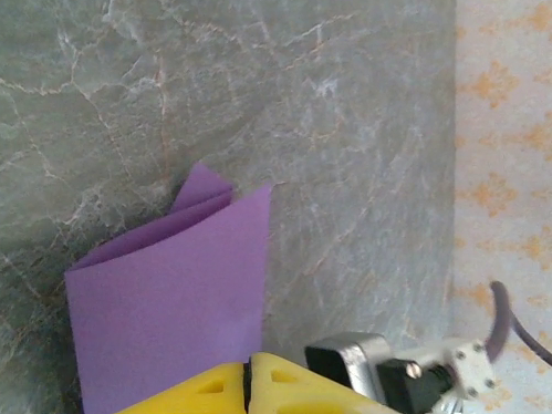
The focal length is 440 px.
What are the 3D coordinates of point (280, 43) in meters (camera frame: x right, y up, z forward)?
(0.002, 0.077, 0.208)

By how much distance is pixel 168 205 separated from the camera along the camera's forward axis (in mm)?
150

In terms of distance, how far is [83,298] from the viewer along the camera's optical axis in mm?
110

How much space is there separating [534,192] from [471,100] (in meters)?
0.14

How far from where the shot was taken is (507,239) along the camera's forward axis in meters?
0.59

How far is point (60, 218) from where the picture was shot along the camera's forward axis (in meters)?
0.12

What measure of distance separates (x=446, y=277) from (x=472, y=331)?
0.498 ft

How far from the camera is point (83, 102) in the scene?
121 mm

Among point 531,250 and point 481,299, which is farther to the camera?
point 481,299

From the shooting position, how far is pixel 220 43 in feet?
0.56

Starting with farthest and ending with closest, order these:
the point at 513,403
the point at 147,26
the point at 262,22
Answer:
the point at 513,403 → the point at 262,22 → the point at 147,26

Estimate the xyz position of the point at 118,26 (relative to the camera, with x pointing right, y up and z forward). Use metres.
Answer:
(-0.048, 0.055, 0.131)

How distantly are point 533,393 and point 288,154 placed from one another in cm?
58.8

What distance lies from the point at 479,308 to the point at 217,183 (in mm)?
570

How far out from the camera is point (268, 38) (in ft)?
0.65

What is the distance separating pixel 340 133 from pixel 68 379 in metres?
0.20

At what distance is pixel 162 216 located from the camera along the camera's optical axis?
0.483 feet

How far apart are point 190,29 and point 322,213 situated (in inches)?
5.05

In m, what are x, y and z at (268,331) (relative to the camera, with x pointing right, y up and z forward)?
(-0.004, -0.059, 0.205)

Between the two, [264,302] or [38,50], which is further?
[264,302]

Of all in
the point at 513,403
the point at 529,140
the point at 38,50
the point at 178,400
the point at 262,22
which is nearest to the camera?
the point at 178,400

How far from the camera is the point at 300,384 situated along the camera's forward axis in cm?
7.6
